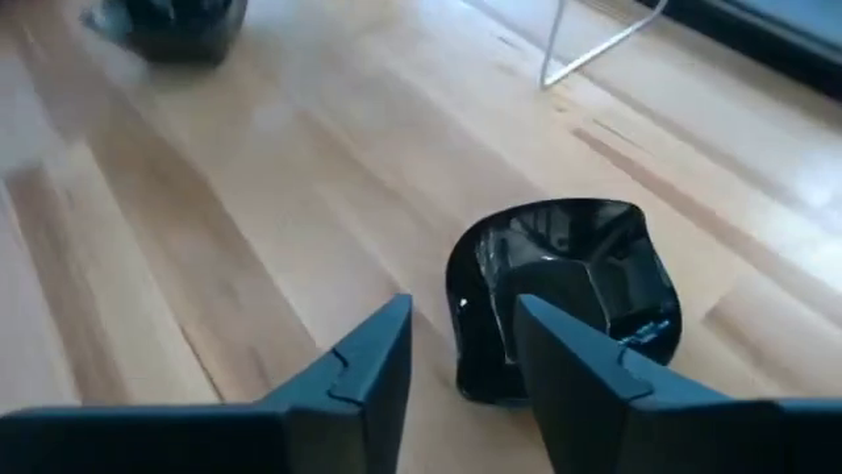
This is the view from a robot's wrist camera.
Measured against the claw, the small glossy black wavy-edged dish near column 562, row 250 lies right.
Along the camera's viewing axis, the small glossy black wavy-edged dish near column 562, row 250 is 156 millimeters out.
